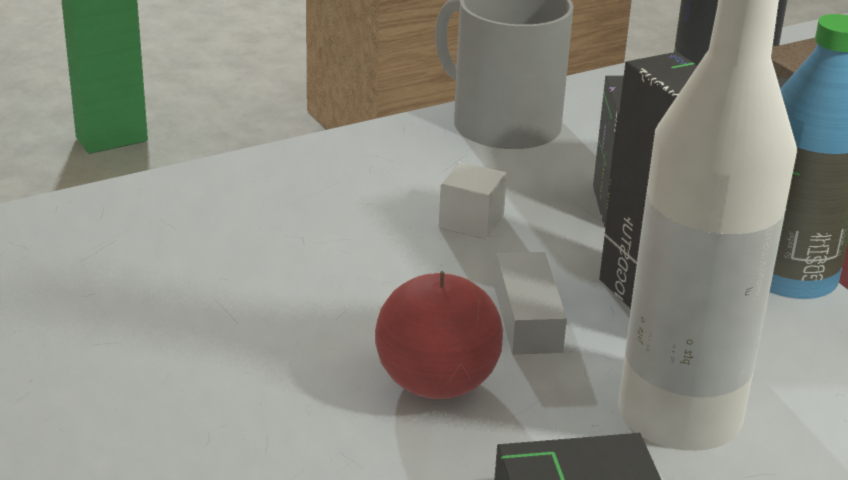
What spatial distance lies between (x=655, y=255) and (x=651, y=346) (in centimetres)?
5.8

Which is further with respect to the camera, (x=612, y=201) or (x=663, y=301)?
(x=612, y=201)

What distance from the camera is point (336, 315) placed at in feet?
3.109

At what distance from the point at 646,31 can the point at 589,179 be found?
1821 millimetres

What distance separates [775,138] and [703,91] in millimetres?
45

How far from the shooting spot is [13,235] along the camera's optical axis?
40.04 inches

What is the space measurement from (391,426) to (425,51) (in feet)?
4.798

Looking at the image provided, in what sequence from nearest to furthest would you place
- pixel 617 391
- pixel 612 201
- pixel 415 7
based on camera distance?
pixel 617 391
pixel 612 201
pixel 415 7

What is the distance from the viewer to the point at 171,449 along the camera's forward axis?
2.717ft

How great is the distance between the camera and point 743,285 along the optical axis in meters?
0.785

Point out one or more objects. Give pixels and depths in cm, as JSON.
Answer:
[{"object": "bottle", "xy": [817, 169], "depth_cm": 93.0}, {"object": "mug", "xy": [508, 69], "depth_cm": 111.6}]

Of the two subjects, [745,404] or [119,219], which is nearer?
[745,404]

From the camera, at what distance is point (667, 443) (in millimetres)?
844

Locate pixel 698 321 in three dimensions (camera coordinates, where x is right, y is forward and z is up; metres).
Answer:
(0.152, 0.795, -0.045)

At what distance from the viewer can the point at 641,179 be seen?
91.9 centimetres

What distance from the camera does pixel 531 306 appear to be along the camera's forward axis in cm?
91.7

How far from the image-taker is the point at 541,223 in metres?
1.056

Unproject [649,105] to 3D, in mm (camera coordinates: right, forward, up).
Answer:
(140, 892, 84)
